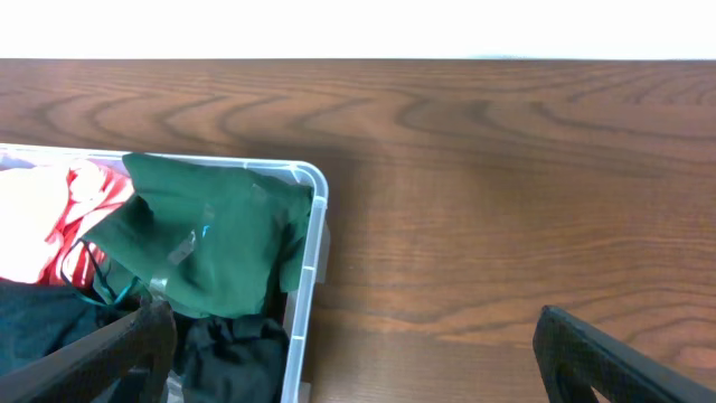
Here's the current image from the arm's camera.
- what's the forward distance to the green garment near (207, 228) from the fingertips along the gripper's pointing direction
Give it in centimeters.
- The axial distance from the jaws to the green garment near (207, 228) is 18.8 cm.
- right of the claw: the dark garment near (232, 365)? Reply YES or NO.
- NO
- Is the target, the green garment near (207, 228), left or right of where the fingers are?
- Measured against the claw, the green garment near (207, 228) lies left.
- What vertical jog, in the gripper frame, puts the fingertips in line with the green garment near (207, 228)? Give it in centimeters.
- The gripper's vertical error to the green garment near (207, 228), expressed in its own frame, is 7.4 cm down.
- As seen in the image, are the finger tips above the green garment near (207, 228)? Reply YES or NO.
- NO.
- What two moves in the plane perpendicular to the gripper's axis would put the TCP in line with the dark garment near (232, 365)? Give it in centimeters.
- To line the gripper up with the dark garment near (232, 365) in its own frame, it should move 8.9 cm left and 14.6 cm down.
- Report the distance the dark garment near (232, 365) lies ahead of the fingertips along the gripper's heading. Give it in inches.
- The approach-axis offset between the TCP and the dark garment near (232, 365) is 4.5 in.
